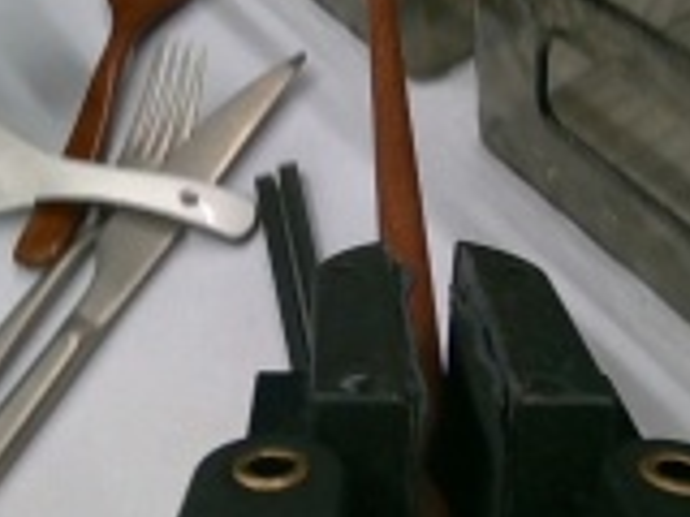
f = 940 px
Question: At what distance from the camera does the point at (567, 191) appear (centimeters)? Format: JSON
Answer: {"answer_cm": 25.8}

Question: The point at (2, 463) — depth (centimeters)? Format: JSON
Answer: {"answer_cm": 23.7}

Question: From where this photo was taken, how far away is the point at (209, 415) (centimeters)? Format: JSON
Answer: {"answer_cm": 24.2}

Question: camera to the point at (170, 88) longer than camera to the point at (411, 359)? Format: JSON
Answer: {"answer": true}

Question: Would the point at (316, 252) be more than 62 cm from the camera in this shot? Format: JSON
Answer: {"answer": false}

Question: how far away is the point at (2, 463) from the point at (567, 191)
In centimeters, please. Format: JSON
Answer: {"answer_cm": 16.5}

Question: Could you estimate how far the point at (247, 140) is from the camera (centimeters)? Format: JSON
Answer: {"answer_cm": 29.8}

